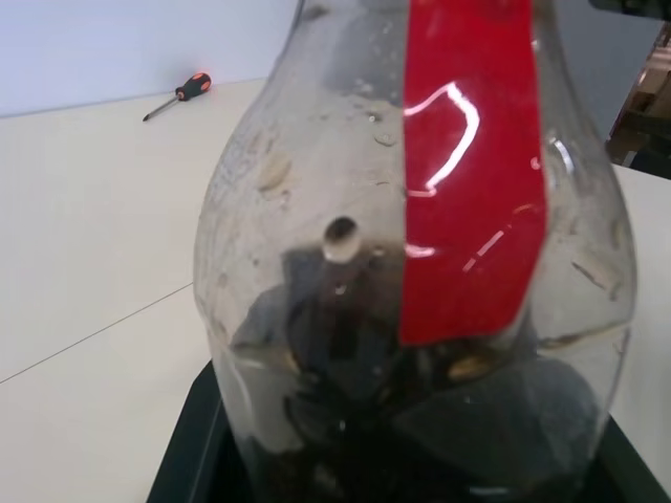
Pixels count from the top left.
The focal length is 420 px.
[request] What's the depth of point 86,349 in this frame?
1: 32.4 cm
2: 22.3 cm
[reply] 2
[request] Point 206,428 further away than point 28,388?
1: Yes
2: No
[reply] 2
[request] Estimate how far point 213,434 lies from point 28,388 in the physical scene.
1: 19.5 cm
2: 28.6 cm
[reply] 1
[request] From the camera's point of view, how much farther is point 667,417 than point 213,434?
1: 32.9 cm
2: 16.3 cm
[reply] 2
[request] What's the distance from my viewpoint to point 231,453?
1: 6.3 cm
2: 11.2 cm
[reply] 1
